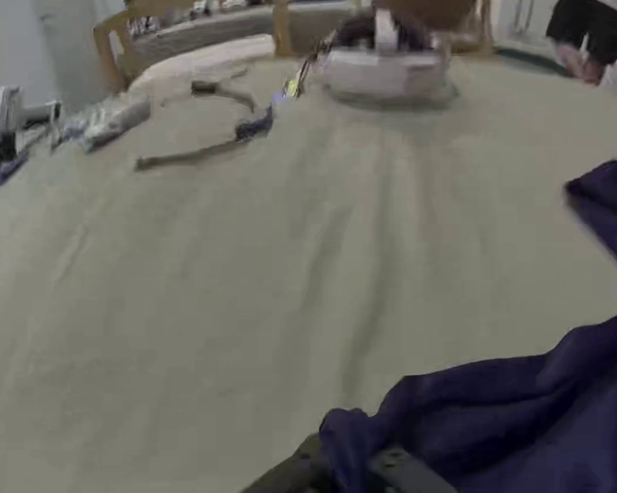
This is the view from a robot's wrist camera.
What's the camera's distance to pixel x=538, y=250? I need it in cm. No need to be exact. Maybe 23 centimeters.
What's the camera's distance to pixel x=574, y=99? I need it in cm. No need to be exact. Maybe 55 centimeters.
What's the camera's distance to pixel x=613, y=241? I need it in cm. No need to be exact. Maybe 22 centimeters.
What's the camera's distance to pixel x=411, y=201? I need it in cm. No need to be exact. Maybe 28 centimeters.
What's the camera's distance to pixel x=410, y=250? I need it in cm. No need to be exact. Maybe 24 centimeters.
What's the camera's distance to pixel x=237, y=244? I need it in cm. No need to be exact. Maybe 26 centimeters.
